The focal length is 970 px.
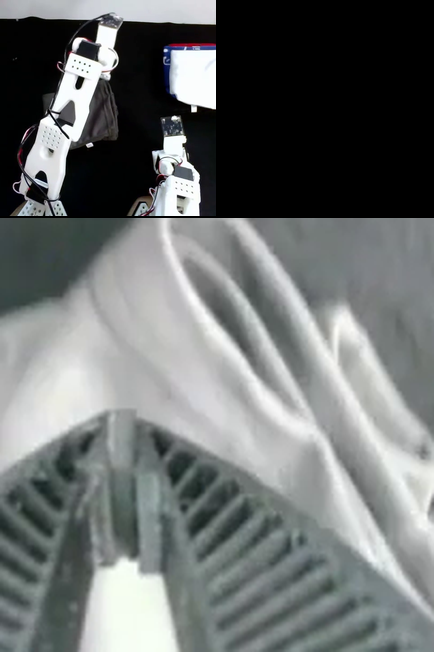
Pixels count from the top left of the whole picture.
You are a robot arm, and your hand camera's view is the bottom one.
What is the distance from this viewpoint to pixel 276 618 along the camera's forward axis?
0.095 metres

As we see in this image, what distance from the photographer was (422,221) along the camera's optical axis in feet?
0.623

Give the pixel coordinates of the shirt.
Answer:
(240, 313)

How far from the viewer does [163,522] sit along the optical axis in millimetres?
114

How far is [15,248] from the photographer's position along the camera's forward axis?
0.645 feet

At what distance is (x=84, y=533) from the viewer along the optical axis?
4.48 inches

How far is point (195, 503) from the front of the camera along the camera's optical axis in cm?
11.3

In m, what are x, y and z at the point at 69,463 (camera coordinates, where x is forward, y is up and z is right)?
(0.120, -0.003, -0.018)

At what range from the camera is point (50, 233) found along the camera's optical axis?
0.195 m

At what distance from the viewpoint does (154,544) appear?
0.381 feet

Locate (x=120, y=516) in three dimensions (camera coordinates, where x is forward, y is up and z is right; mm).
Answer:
(122, -10, -12)
